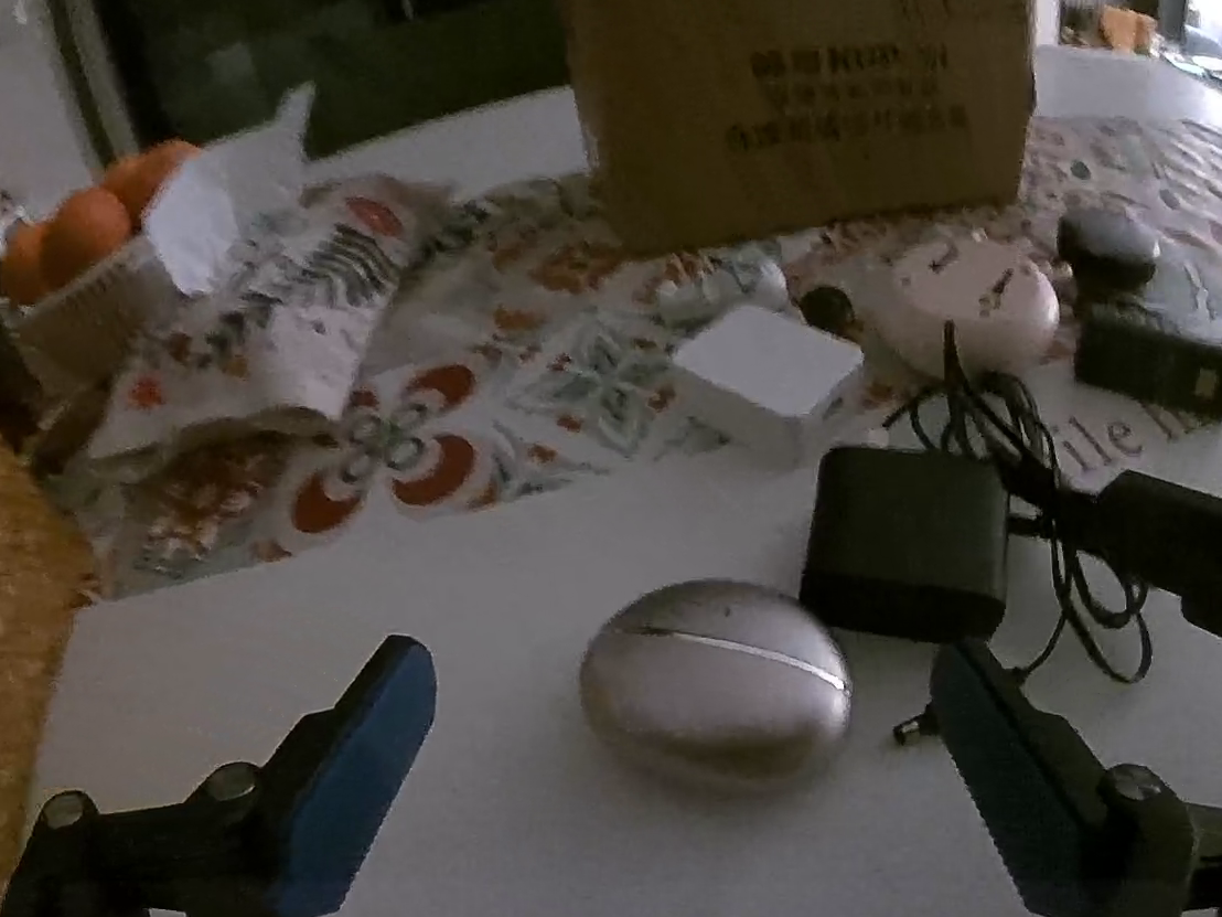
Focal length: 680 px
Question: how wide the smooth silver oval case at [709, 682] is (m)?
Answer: My estimate is 0.060 metres.

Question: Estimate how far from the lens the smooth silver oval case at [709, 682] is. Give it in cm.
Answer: I'd estimate 13.7 centimetres.

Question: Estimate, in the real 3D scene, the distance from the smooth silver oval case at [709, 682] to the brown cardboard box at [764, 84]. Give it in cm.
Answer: My estimate is 25.0 centimetres.

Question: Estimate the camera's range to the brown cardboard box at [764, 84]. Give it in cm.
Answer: Somewhere near 26.5 centimetres.

